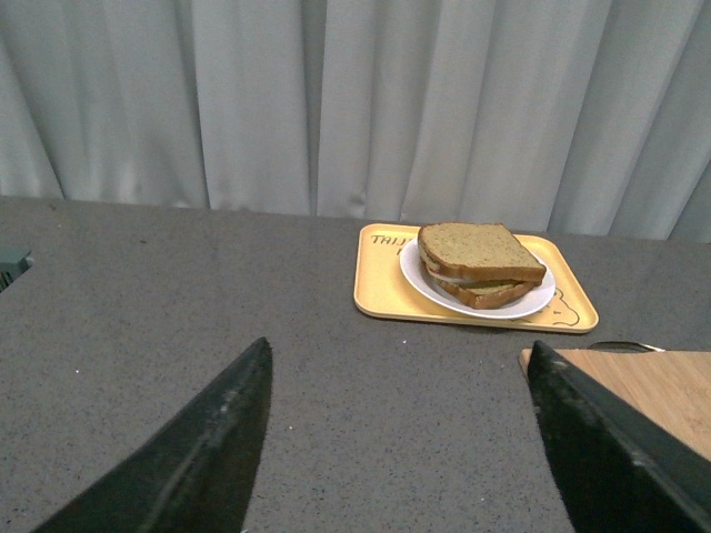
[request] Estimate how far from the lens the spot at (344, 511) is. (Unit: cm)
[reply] 33.9
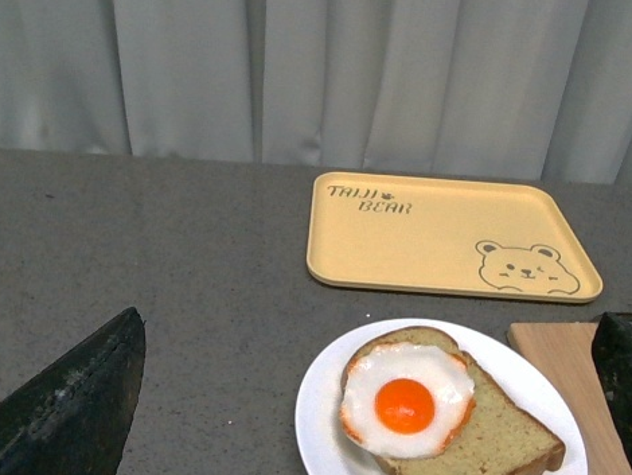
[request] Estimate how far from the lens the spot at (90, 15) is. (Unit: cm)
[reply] 65.2
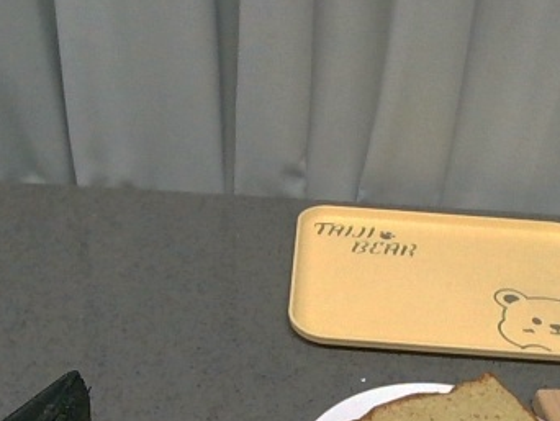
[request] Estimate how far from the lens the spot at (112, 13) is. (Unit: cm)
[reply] 67.6
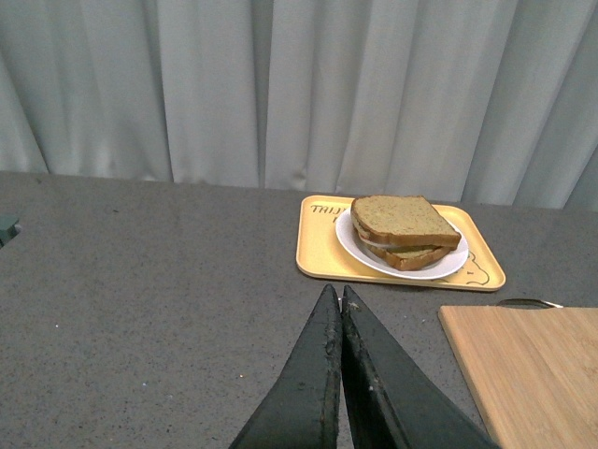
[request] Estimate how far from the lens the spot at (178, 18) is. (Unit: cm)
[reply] 57.9
